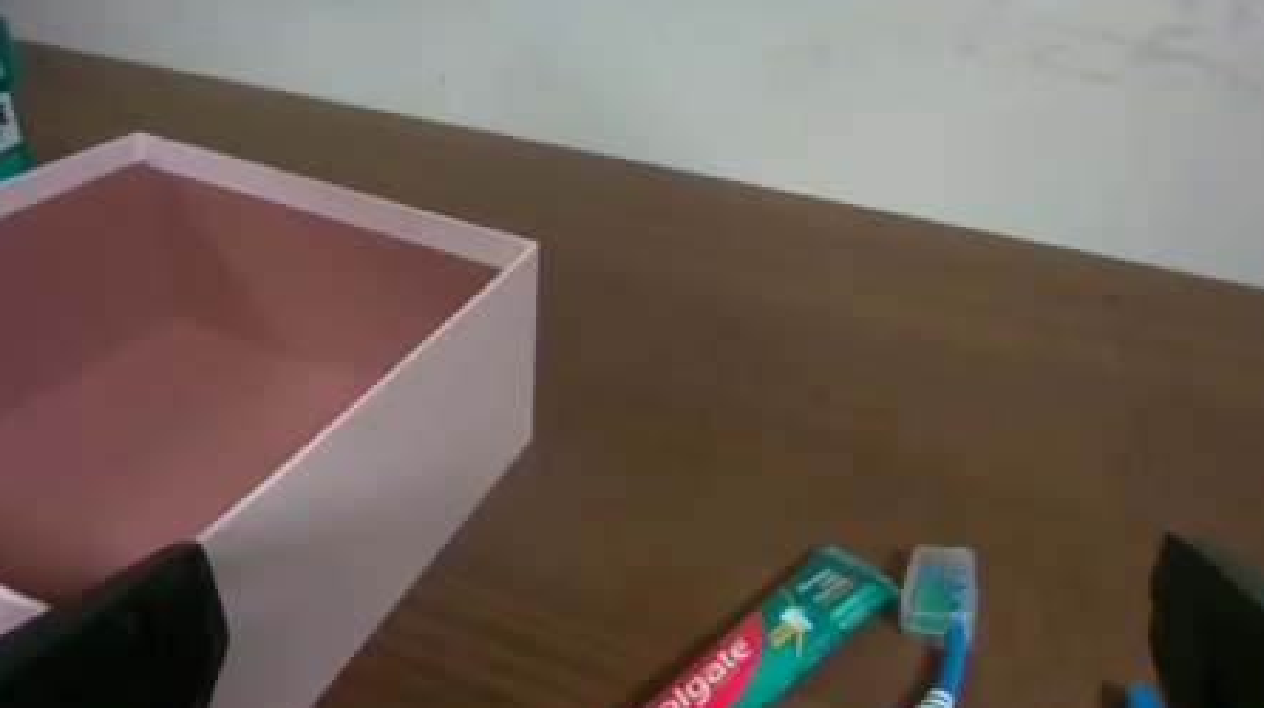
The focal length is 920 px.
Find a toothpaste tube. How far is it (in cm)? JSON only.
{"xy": [826, 598], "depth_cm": 30.4}
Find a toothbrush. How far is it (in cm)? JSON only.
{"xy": [939, 598], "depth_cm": 30.9}
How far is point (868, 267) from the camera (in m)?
0.550
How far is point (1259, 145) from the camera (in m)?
0.542
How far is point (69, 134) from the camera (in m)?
0.605
